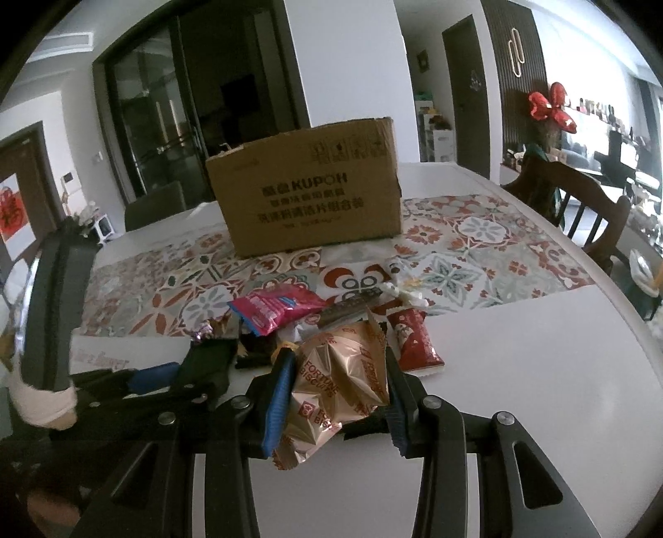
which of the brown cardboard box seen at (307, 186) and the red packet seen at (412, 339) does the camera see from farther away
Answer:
The brown cardboard box
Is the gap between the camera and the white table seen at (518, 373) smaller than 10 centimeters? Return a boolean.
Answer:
False
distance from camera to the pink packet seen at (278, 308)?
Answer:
21.3 centimeters
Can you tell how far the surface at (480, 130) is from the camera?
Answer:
215.0 centimeters
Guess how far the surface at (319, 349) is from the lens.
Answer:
10.9 centimeters
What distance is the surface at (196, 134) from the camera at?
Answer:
128.6 centimeters
